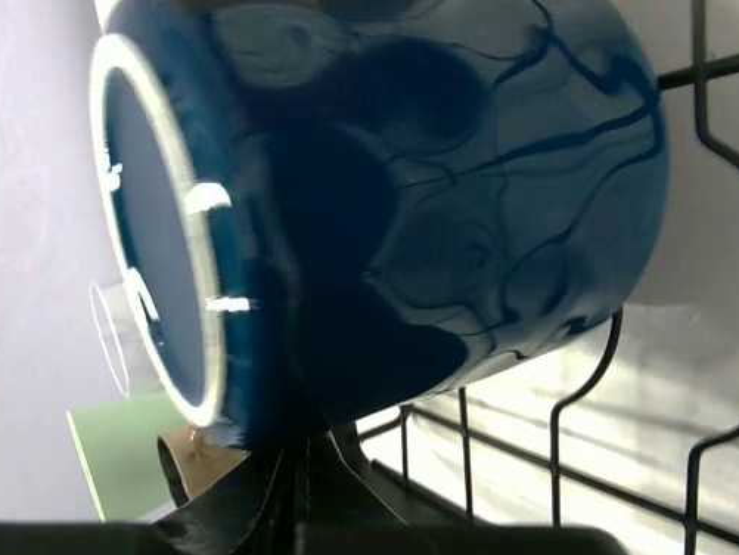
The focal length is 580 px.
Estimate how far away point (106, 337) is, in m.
0.431
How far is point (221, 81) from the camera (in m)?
0.071
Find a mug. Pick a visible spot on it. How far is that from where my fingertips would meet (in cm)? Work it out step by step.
Where the fingertips would meet: pixel (301, 423), depth ~ 14.9 cm
Mug: pixel (375, 202), depth ~ 7.9 cm
Ahead = object depth - fingertip depth = 7.9 - 14.9 = -7.0 cm
Right of the fingertips ~ 1.3 cm
Down from the fingertips ~ -3.9 cm
Total distance = sqrt(ahead**2 + right**2 + down**2) = sqrt((-7.0)**2 + 1.3**2 + (-3.9)**2) = 8.1 cm
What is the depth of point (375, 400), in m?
0.099
